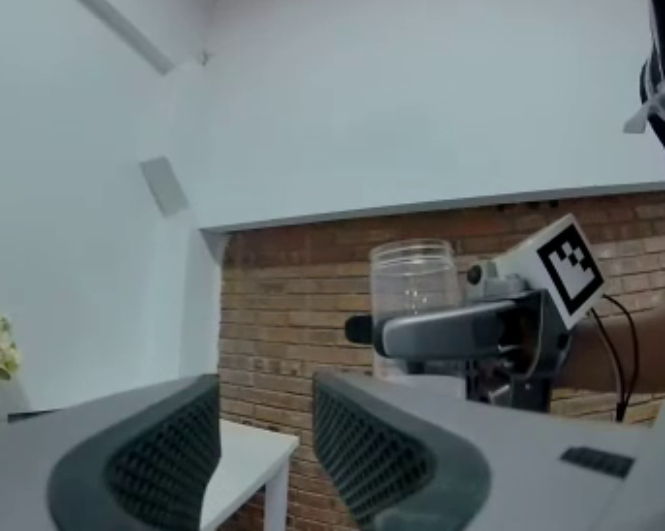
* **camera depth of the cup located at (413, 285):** 212 millimetres
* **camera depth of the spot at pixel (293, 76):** 1017 millimetres
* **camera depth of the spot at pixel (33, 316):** 524 millimetres
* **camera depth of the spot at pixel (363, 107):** 934 millimetres
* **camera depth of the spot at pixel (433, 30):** 918 millimetres
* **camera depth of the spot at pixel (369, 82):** 941 millimetres
